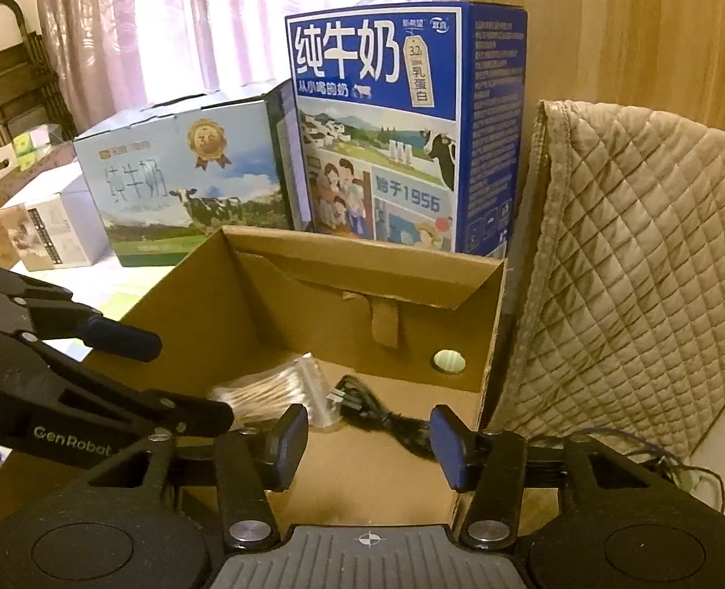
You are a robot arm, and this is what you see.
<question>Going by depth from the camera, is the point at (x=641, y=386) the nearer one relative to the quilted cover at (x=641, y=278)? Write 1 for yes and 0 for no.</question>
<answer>0</answer>
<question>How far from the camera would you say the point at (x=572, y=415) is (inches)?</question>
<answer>approx. 21.4 inches</answer>
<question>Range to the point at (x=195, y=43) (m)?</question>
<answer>approx. 1.153 metres</answer>
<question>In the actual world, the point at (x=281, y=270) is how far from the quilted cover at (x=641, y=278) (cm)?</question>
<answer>approx. 38.5 centimetres</answer>
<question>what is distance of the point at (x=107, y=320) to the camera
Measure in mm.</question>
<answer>approx. 197 millimetres</answer>
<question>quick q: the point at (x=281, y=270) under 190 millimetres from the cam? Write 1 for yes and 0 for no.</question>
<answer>0</answer>
